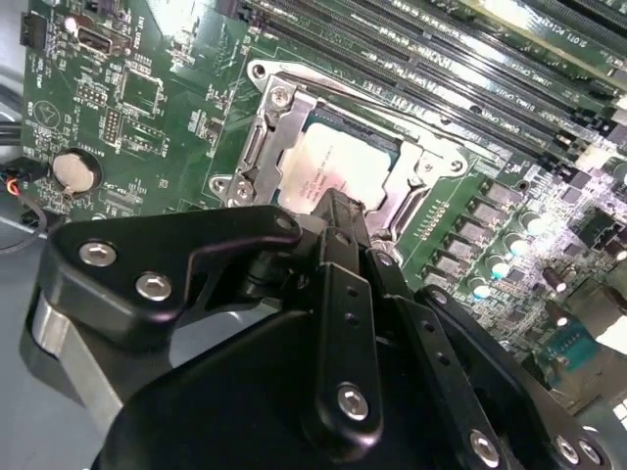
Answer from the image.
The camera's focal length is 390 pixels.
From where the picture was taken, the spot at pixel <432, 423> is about 7.1 cm away.
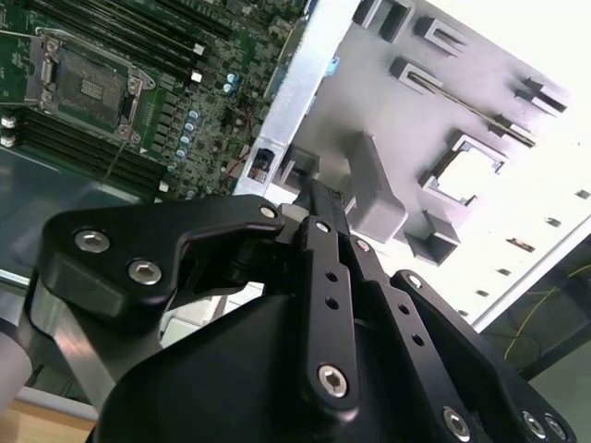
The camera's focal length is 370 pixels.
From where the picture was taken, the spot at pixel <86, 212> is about 7.7 cm away.
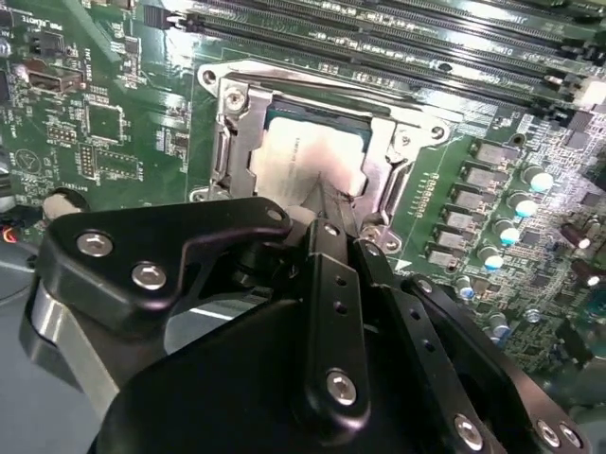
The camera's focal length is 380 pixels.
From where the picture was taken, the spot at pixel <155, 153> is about 17.1 cm away.
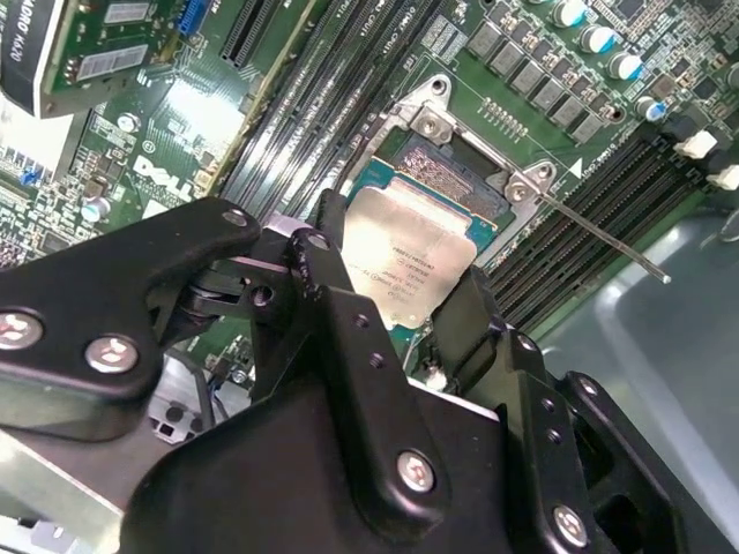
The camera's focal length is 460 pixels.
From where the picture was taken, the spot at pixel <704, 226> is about 19.1 cm away.
